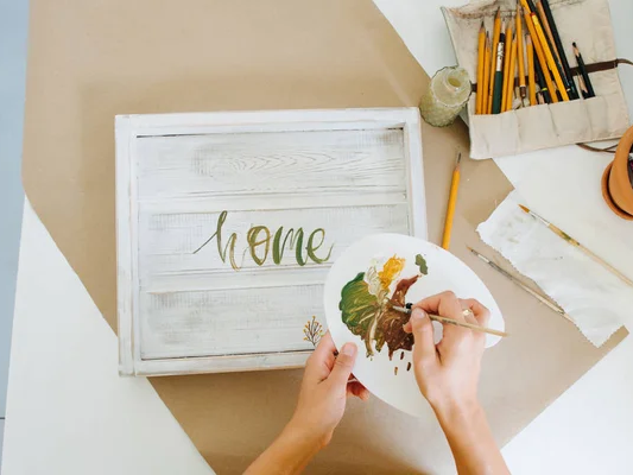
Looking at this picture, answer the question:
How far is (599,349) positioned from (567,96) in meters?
0.41

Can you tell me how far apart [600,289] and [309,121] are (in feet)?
1.74

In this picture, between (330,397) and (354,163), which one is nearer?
(330,397)

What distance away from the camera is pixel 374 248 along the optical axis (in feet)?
2.28

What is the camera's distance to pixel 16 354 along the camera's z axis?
805mm

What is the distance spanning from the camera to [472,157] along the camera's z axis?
2.70 ft

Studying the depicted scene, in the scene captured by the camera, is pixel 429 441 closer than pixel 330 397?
No

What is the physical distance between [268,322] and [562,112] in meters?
0.57

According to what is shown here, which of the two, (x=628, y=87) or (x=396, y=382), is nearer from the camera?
(x=396, y=382)

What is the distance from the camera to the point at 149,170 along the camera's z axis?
2.53 feet

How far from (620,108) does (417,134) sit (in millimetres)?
339

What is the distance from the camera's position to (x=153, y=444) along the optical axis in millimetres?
782

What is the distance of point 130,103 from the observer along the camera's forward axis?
847mm

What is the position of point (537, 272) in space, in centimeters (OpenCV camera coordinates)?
(35, 6, 81)

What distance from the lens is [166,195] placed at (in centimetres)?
77

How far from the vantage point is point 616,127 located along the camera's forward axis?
811mm

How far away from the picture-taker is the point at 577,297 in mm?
801

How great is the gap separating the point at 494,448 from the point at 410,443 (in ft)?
0.58

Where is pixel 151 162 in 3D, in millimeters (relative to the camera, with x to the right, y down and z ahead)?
(-248, -113, 773)

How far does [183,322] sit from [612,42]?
81cm

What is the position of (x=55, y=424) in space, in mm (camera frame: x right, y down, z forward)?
(-398, 285, 787)
